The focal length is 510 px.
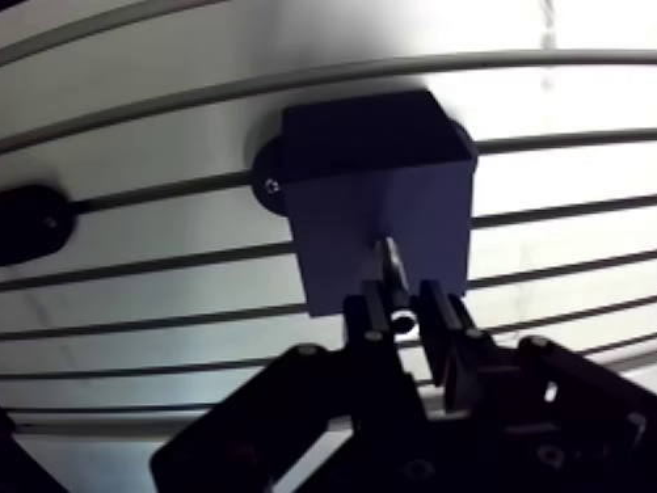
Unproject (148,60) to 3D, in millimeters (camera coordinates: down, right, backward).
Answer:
(-91, -87, -222)

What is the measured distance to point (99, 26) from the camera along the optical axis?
0.213 metres

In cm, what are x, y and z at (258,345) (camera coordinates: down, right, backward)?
(7.0, -4.9, -34.8)

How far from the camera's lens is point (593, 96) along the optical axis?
9.54 inches

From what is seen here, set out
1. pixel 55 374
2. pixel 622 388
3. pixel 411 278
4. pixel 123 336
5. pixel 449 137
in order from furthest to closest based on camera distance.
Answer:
pixel 55 374 → pixel 123 336 → pixel 411 278 → pixel 449 137 → pixel 622 388

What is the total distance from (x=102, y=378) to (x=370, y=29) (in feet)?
1.067

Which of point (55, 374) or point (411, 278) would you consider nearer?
point (411, 278)

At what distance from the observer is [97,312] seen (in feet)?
1.057

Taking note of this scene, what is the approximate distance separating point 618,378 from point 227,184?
218mm

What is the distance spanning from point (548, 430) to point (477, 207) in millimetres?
212

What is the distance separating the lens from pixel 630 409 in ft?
0.332

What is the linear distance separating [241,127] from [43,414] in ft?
1.148

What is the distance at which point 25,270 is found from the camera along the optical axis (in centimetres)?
29.8

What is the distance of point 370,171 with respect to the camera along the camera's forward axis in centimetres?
18.9

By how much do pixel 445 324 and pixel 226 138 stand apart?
0.158 meters

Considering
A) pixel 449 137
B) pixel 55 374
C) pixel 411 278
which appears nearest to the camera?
pixel 449 137

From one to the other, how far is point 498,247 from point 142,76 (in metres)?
0.230

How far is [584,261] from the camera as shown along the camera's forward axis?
0.324 m

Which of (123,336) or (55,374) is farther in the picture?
(55,374)

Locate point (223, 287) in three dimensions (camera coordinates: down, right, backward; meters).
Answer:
(0.026, -0.066, -0.313)

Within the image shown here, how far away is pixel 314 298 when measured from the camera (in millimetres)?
224

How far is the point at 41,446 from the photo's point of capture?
0.417 meters
